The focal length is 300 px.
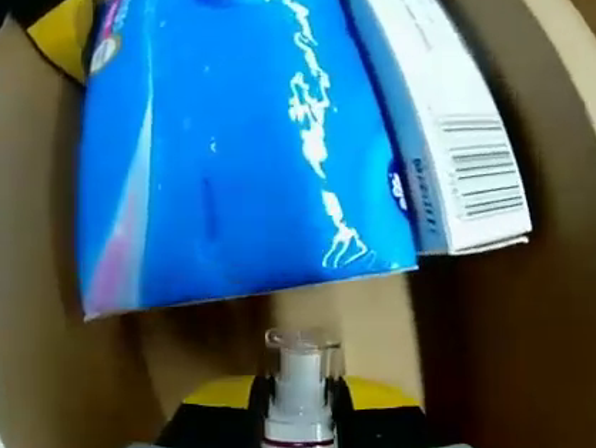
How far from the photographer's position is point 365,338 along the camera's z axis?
120 millimetres

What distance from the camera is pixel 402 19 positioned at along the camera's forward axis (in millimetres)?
69

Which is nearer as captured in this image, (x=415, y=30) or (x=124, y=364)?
(x=415, y=30)

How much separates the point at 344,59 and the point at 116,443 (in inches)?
6.12

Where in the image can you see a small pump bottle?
[297, 445]

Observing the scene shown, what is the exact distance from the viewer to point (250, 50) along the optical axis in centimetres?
7.5

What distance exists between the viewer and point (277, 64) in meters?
0.07

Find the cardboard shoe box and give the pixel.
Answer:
(22,324)

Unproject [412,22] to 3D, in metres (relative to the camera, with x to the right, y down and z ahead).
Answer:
(0.034, -0.060, 0.069)

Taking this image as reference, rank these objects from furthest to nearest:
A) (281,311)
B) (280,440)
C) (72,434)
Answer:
(281,311)
(280,440)
(72,434)

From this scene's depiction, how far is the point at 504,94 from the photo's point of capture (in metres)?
0.07

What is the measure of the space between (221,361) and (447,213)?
106 mm

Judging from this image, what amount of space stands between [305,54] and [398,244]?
0.06 meters

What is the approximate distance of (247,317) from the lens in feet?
0.39

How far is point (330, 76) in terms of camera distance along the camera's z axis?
0.251 ft

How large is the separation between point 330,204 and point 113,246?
5.7 cm

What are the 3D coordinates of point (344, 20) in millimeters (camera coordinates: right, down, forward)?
(15, -67, 81)

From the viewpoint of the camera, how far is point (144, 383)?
111 mm

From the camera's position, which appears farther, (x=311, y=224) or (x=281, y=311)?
(x=281, y=311)
